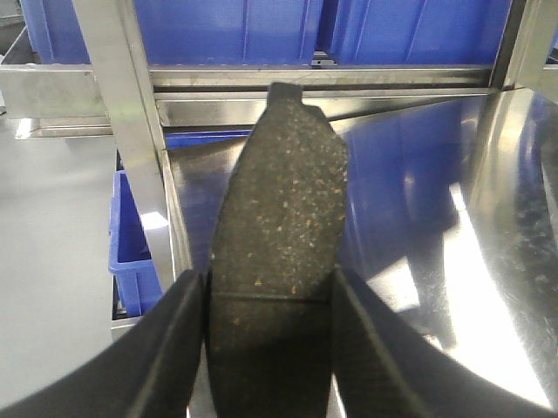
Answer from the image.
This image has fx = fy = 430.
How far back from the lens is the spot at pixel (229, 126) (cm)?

About 64.4 cm

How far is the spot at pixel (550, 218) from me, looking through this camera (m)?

About 0.459 m

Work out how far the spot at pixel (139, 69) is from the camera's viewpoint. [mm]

About 547 mm

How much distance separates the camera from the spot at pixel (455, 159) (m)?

About 0.561 m

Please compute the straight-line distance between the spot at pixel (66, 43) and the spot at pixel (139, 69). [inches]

About 5.8 in

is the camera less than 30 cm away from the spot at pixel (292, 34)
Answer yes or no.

No

